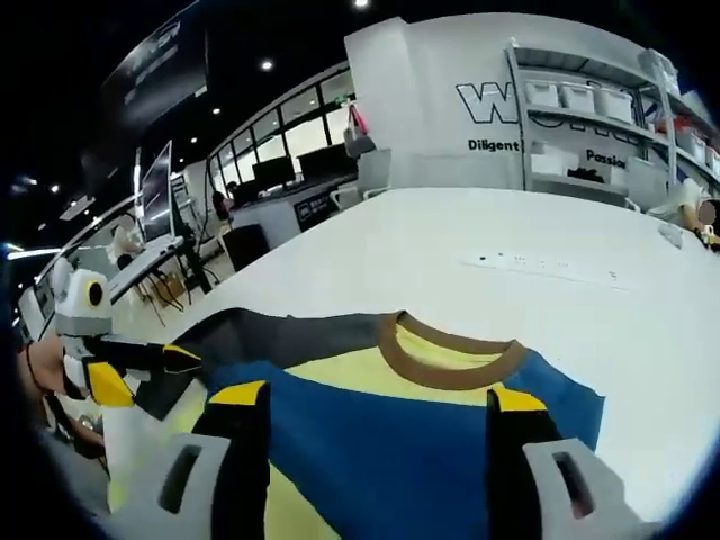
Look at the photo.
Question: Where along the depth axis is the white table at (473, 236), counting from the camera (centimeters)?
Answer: 40.8

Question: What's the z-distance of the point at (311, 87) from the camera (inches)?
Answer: 107.6

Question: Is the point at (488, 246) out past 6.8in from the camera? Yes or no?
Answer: yes

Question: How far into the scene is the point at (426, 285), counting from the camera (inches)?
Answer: 11.9

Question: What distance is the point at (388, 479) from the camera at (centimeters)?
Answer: 10.9

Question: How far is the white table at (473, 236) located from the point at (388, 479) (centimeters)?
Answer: 40.2

